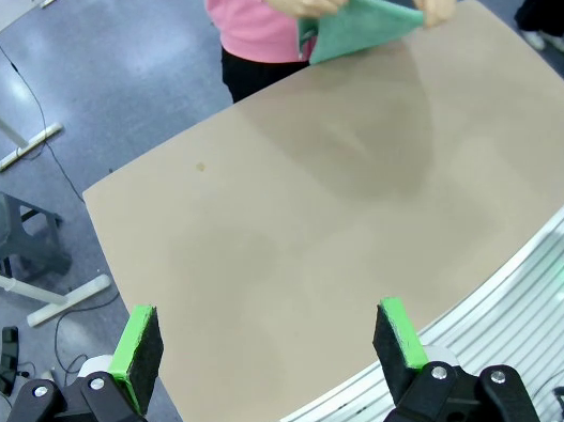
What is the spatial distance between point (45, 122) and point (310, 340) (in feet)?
6.979

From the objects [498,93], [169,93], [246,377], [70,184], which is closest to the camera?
[246,377]

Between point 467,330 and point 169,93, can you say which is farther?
point 169,93

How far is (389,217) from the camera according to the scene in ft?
2.345

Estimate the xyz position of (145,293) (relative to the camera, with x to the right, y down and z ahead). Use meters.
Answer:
(-0.256, 0.156, 0.689)

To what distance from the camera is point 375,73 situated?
2.764 feet

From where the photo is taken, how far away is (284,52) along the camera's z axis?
869mm

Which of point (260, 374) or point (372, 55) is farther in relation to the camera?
point (372, 55)

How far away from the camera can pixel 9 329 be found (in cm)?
152.2

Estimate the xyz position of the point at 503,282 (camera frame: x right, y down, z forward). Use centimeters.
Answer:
(50.9, 16.5, 78.3)

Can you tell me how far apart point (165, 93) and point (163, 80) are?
0.333ft

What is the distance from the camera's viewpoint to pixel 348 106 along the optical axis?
0.812 m

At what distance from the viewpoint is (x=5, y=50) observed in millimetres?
2314

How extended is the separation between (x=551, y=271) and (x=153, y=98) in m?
1.954

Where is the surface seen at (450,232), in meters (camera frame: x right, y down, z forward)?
(0.321, 0.041, 0.696)

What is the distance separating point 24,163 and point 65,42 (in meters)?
0.985

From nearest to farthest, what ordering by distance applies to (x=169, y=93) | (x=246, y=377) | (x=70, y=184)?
(x=246, y=377) → (x=70, y=184) → (x=169, y=93)

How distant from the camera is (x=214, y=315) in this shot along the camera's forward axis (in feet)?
2.192

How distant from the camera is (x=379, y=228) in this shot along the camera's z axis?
71.0 cm

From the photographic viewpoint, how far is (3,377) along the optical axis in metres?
1.429

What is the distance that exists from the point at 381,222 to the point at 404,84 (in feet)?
1.124

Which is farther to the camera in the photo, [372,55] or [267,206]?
[372,55]

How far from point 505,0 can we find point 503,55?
1977 millimetres
